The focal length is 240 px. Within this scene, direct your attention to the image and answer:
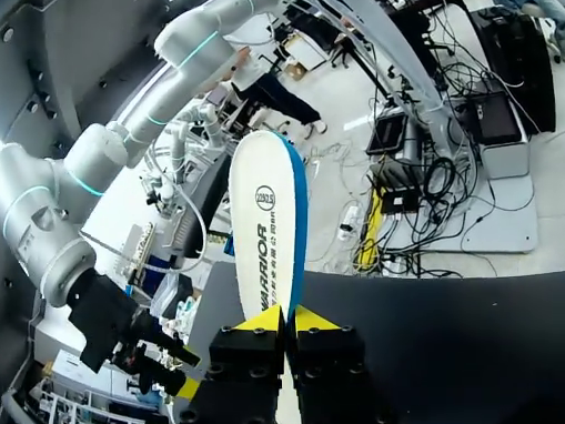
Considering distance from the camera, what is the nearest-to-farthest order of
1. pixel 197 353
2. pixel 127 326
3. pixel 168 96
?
pixel 127 326
pixel 168 96
pixel 197 353

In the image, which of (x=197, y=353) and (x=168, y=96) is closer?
(x=168, y=96)

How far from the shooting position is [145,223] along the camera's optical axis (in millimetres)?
3973

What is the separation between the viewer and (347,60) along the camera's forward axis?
2.733 m

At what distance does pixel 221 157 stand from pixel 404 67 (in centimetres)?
126.8

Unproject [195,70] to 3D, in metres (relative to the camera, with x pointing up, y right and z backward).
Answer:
(0.301, -0.184, -0.407)

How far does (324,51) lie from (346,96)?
1.421 meters

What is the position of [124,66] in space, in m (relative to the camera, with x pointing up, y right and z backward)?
(3.152, -3.362, -3.422)

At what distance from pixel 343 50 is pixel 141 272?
4.911 meters

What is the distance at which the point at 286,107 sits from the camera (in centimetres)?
213.7

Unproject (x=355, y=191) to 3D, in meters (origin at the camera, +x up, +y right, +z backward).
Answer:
(0.142, 0.492, -1.528)

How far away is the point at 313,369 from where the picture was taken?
0.217ft

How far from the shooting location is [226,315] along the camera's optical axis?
1.859 ft

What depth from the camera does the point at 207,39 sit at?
369 mm

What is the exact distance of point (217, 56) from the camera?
39.9 centimetres

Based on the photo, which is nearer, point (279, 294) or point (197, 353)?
point (279, 294)

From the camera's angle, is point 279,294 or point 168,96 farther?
point 168,96

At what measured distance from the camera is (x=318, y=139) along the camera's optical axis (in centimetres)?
225.0

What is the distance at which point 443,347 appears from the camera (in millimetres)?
187

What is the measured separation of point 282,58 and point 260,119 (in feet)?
10.313

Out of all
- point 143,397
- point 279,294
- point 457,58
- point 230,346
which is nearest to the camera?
point 230,346

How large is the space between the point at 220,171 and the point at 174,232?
46.7 cm

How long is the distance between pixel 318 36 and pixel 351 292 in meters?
3.334
